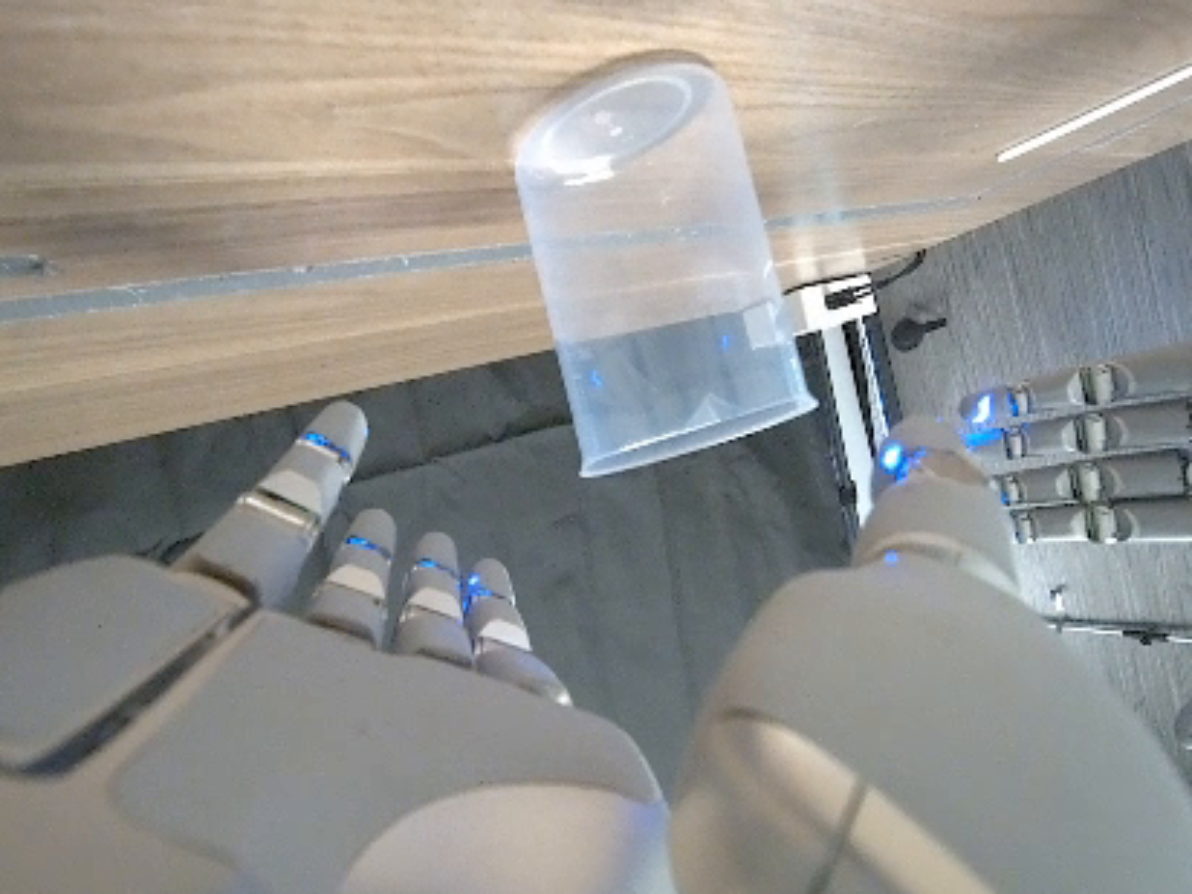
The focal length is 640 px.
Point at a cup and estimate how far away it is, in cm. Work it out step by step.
Pixel: (649, 256)
Opposite edges: (541, 286), (766, 230)
Size in pixels = √((766 − 541)² + (286 − 230)²) = 232 px
Actual size ≈ 6.6 cm
Depth = focal length × actual size / size in pixels = 640 × 6.6 / 232 = 18.2 cm
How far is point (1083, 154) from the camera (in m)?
0.465
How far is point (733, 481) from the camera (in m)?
0.818
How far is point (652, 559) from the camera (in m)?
0.766
